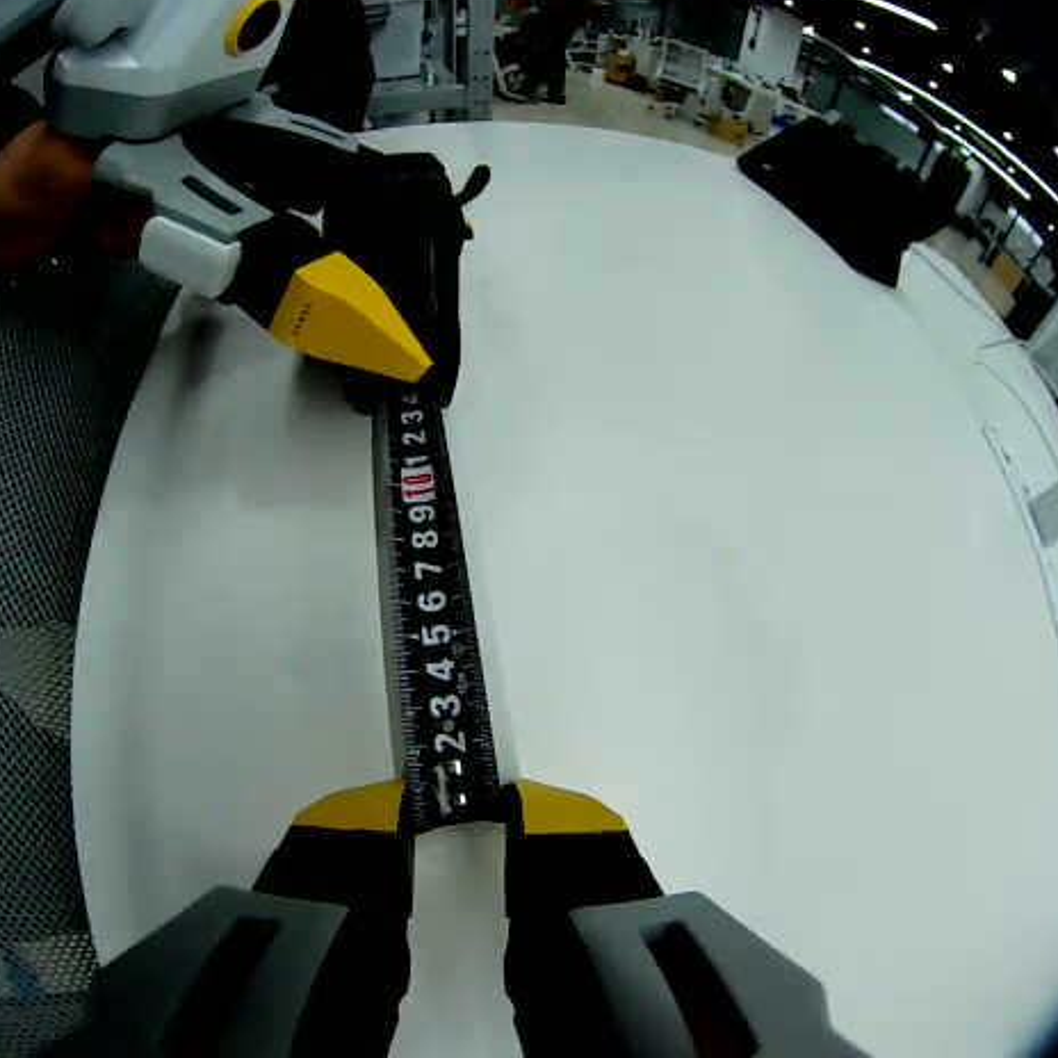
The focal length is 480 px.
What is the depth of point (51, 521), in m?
0.168
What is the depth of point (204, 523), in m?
0.161
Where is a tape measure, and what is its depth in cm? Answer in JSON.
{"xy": [427, 614], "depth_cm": 12.2}
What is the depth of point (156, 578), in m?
0.152
